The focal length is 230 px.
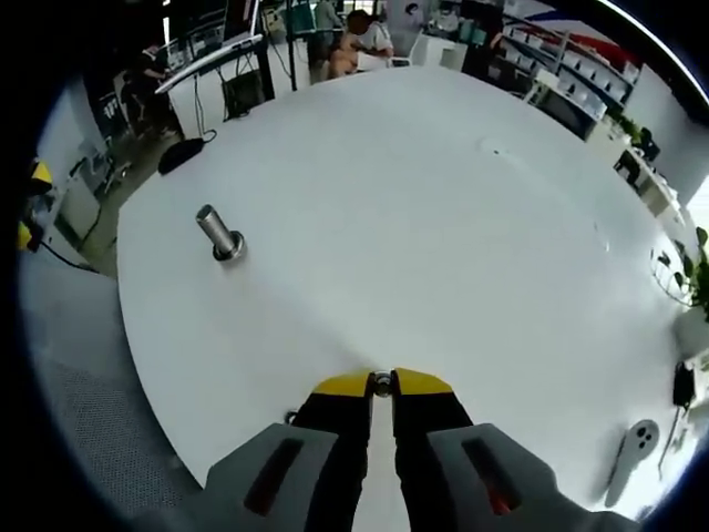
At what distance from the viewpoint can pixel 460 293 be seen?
0.647 ft

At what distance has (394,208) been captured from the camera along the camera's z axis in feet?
0.792

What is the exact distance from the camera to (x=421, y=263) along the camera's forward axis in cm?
21.1

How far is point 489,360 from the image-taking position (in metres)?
0.168

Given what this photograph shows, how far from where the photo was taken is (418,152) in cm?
30.0

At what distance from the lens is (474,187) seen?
0.269 meters

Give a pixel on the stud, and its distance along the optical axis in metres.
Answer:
(222, 234), 0.170 metres

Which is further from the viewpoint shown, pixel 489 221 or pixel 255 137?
pixel 255 137

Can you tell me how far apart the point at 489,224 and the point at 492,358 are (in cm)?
14.7

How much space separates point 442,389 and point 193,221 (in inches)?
12.23

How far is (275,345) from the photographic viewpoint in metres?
0.169

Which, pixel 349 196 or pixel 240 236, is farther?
pixel 349 196

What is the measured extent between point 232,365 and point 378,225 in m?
0.187

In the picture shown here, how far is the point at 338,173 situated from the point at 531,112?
0.748m

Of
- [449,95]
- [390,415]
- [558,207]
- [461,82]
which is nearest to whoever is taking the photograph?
[390,415]

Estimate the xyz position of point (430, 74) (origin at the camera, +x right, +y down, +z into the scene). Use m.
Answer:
(0.199, -0.646, 0.573)

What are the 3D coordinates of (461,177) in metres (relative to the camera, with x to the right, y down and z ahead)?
(0.119, -0.117, 0.277)

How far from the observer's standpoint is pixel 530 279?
8.14 inches
